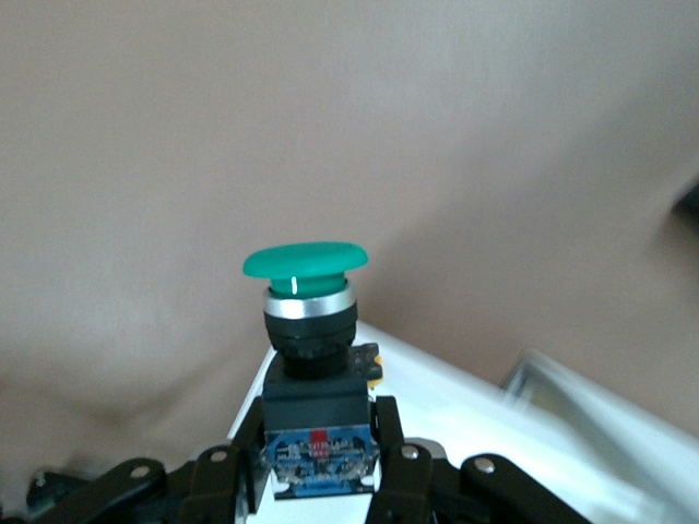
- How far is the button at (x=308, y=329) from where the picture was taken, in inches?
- 4.9 in
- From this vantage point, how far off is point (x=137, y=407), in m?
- 0.317 m
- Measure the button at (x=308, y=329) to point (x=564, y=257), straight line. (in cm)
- 22.9 cm
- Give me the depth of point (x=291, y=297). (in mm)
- 124 mm
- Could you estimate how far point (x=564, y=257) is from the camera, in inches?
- 11.4 in
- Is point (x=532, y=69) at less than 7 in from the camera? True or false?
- False
